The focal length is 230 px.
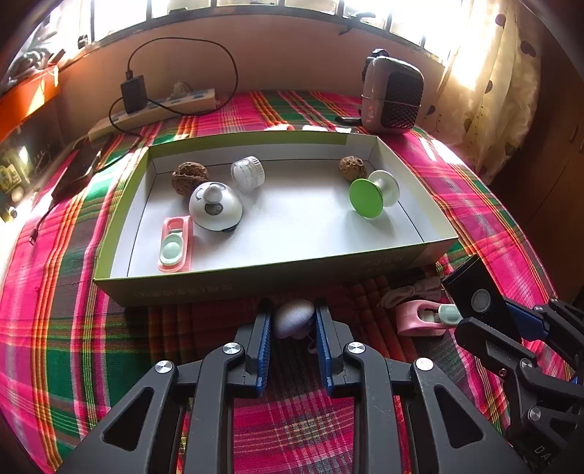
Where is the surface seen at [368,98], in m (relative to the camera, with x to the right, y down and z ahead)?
(0.114, -0.220, 0.266)

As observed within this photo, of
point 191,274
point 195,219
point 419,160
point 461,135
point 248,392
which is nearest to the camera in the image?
point 248,392

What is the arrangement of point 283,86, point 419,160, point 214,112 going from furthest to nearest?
point 283,86 → point 214,112 → point 419,160

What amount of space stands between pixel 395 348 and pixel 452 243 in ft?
0.291

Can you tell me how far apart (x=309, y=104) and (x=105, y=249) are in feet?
1.357

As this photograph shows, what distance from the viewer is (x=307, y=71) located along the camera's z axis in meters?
0.399

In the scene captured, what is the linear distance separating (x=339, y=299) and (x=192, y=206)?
0.380 feet

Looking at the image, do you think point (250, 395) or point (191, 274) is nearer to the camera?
point (250, 395)

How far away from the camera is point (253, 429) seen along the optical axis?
87 mm

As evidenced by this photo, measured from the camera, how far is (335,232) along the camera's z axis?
169 millimetres

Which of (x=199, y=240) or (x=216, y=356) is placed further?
(x=199, y=240)

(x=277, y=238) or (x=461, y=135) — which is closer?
(x=277, y=238)

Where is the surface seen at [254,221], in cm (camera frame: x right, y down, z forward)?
(-2.8, -1.9, 16.7)

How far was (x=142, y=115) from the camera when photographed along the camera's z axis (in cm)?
27.2

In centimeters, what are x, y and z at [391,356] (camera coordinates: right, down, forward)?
(6.1, 6.6, 11.7)

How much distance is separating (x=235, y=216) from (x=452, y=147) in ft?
2.472

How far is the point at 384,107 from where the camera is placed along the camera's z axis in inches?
10.36

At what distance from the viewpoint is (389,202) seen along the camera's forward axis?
17.8 centimetres

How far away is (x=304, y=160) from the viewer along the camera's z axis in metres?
0.224

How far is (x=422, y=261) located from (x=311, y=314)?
0.328ft

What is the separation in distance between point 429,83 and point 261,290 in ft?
2.538

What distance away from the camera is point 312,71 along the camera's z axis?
1.316 feet

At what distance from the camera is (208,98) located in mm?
301
